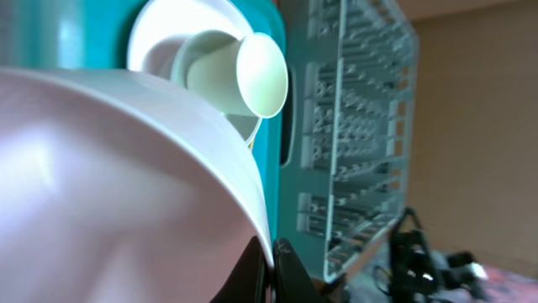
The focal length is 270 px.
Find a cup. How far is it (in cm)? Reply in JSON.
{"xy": [238, 76], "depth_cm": 22.8}
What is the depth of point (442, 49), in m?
0.86
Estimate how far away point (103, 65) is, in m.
0.23
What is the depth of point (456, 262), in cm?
43.5
